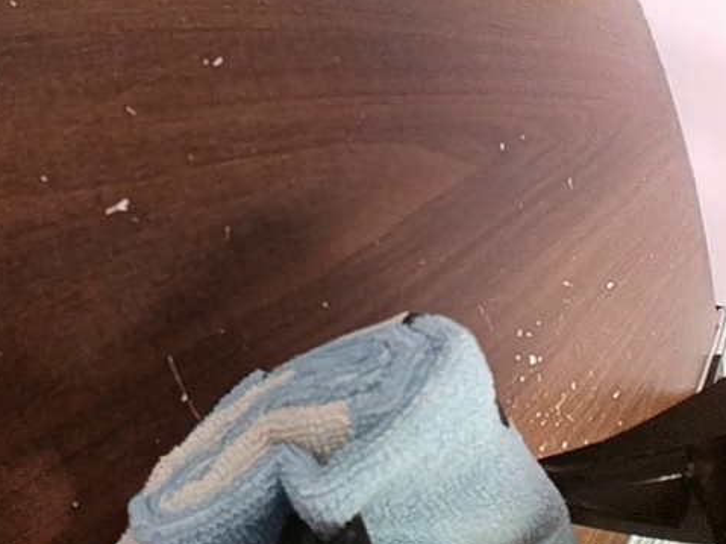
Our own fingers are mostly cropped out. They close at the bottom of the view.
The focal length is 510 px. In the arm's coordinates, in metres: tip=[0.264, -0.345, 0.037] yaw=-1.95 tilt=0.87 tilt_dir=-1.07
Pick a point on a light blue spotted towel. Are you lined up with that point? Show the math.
Light blue spotted towel: at (378, 425)
Going straight down, the gripper lands at: (251, 497)
Offset right in the picture: about -0.003 m
Offset up in the picture: about 0.024 m
Picture right, in the arm's axes = (cos(yaw), sin(yaw)) = (cos(-1.95), sin(-1.95)) = (-0.370, -0.929)
Picture up, in the arm's axes = (-sin(yaw), cos(yaw)) = (0.929, -0.370)
Move = offset right * picture right + offset up * picture up = -0.003 * (-0.370, -0.929) + 0.024 * (0.929, -0.370) = (0.023, -0.006) m
New position = tip + move = (0.264, -0.345) + (0.023, -0.006) = (0.287, -0.351) m
Length of the move = sqrt(0.023^2 + (-0.006)^2) = 0.024 m
Lined up (within 0.02 m)? 0.024 >= 0.02, so no
